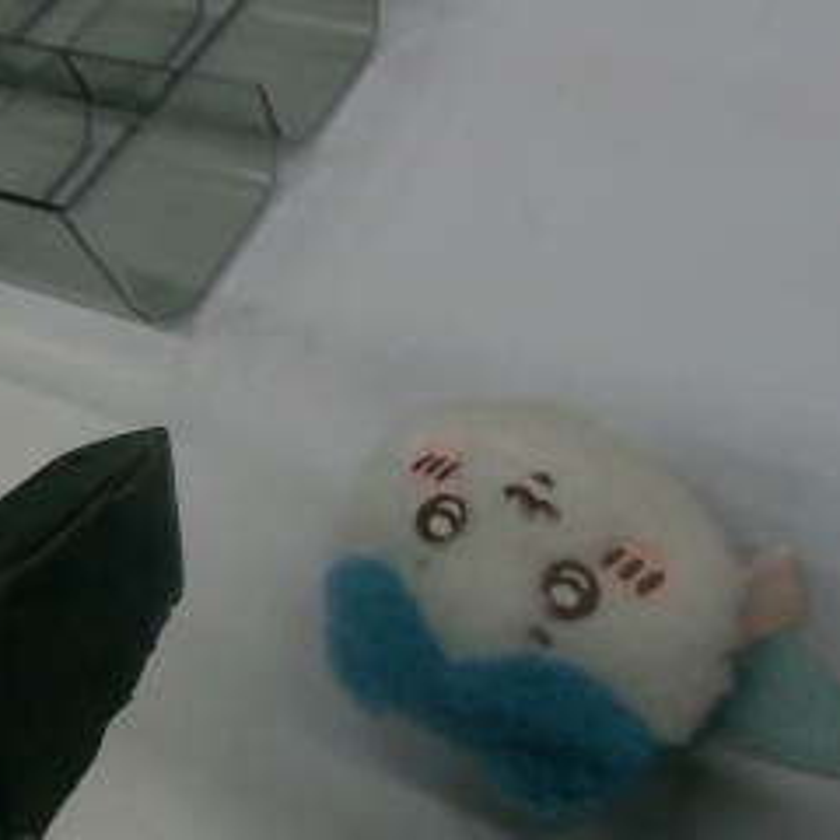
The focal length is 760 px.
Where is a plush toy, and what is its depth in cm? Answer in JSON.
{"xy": [554, 621], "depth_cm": 10.4}
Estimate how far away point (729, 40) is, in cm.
21.1
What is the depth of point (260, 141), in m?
0.187
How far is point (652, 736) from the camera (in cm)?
10.3
